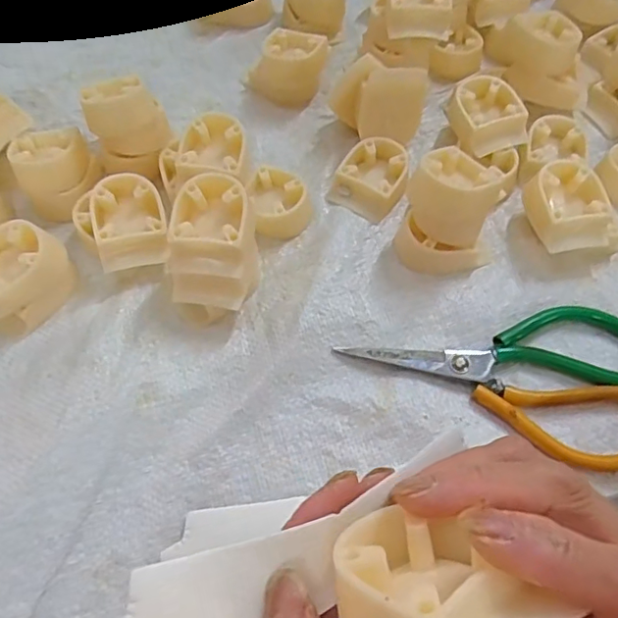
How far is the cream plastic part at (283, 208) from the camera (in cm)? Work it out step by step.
Edge pixels: (278, 168), (279, 240)
Real span ≈ 5.1 cm
Span in the image = √((279 − 278)² + (240 − 168)²) = 72 px
Focal length ≈ 560 px
Depth = focal length × real span ÷ span in the image = 560 × 5.1 ÷ 72 = 39.7 cm
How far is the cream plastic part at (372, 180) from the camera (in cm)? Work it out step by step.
Edge pixels: (391, 139), (354, 212)
Real span ≈ 6.0 cm
Span in the image = √((391 − 354)² + (212 − 139)²) = 82 px
Depth = focal length × real span ÷ span in the image = 560 × 6.0 ÷ 82 = 41.0 cm
